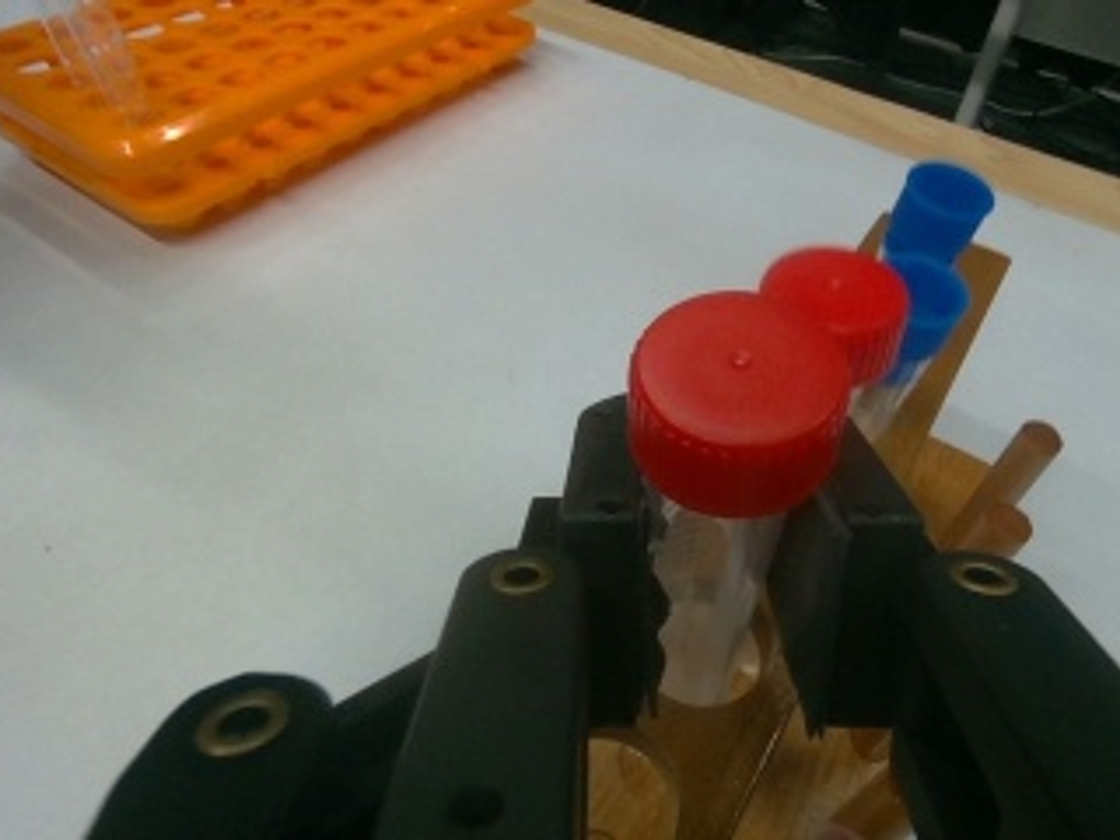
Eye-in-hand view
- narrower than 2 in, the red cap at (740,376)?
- Yes
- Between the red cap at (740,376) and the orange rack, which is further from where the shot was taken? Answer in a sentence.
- Depth comparison of the orange rack and the red cap at (740,376): the farther is the orange rack.
